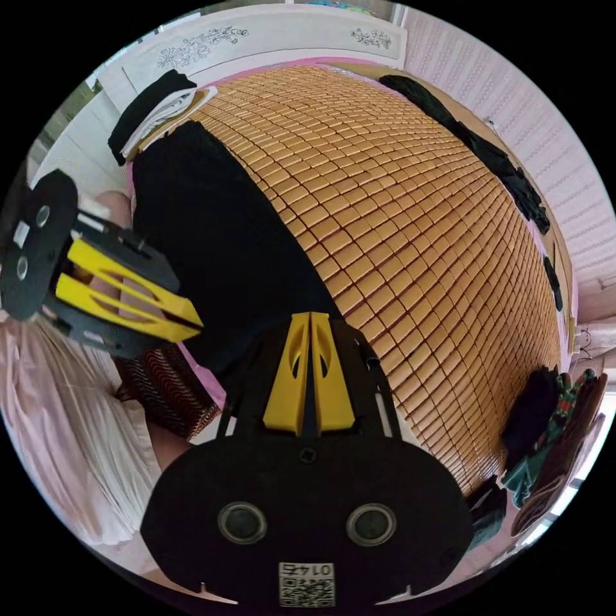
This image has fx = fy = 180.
Input: Work out how far the spot at pixel (329, 388) is from the camera's viewpoint.
Output: The spot at pixel (329, 388) lies at roughly 71 mm from the camera.
Input: The spot at pixel (329, 388) is how far from the spot at pixel (332, 268)?
Output: The Euclidean distance from the spot at pixel (332, 268) to the spot at pixel (329, 388) measures 209 mm.
Input: Checking: how far is the spot at pixel (427, 387) from my camera right now?
Output: The spot at pixel (427, 387) appears at a camera distance of 242 mm.
Input: Find the distance between the spot at pixel (427, 387) and the spot at pixel (429, 310).
Output: distance from the spot at pixel (427, 387) to the spot at pixel (429, 310) is roughly 126 mm
Input: Checking: how far is the spot at pixel (429, 310) from my camera right now?
Output: The spot at pixel (429, 310) appears at a camera distance of 255 mm.
Input: How far back from the lens is the spot at pixel (186, 262)?
Output: The z-distance from the camera to the spot at pixel (186, 262) is 240 mm.
